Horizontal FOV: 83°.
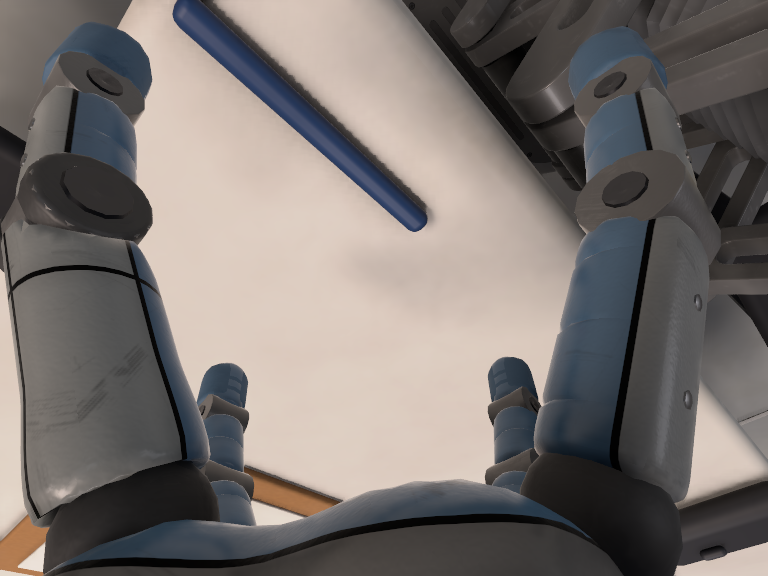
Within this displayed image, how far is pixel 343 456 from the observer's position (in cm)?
35.9

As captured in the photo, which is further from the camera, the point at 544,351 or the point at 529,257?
the point at 544,351

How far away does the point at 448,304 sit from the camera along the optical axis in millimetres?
253

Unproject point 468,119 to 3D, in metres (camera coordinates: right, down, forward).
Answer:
(0.036, -0.073, 0.186)

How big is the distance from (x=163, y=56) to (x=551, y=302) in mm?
227

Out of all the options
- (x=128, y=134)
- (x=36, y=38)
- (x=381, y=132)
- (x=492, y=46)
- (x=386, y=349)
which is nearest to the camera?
(x=128, y=134)

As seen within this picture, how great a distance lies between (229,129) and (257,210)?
0.039 m

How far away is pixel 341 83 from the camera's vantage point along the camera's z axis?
0.567ft

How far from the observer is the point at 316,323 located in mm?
258

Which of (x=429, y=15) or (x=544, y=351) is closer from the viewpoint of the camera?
(x=544, y=351)

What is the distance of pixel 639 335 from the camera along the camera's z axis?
0.049 m

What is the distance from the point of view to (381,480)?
389 millimetres

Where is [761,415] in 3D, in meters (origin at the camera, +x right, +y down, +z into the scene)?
(1.505, 0.508, 1.722)

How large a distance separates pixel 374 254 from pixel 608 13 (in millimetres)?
201

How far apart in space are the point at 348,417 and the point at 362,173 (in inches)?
7.89

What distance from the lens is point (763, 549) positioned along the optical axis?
21.91 inches

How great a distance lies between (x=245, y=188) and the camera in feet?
0.657

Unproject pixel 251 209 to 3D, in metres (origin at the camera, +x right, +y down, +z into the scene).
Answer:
(-0.064, -0.038, 0.207)

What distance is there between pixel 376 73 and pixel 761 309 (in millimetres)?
768

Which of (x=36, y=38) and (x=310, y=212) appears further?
(x=36, y=38)

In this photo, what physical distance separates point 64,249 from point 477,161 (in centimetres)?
17.5

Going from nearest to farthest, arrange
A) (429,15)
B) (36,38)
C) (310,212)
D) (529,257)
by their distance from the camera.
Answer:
(310,212) → (529,257) → (429,15) → (36,38)

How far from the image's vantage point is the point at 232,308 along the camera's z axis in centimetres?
24.8
